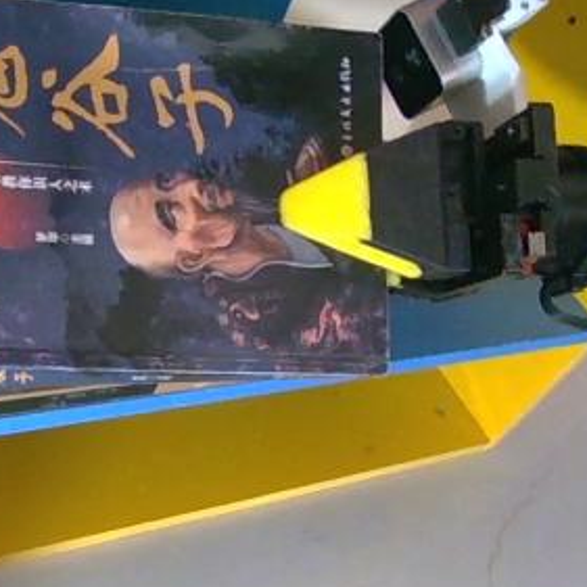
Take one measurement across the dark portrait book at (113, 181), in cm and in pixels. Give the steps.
Real span ~ 14.4 cm
Edge pixels: (111, 7), (117, 376)
Apparent span = sqrt((117 - 111)**2 + (376 - 7)**2) = 369 px
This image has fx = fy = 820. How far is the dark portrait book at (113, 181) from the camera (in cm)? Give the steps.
Depth = focal length * real span / apparent span = 820 * 14.4 / 369 = 32.0 cm
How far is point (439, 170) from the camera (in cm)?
32.4
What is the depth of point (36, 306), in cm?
30.1
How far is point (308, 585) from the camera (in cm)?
50.9
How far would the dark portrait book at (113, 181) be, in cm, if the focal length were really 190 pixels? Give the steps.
Depth = focal length * real span / apparent span = 190 * 14.4 / 369 = 7.4 cm
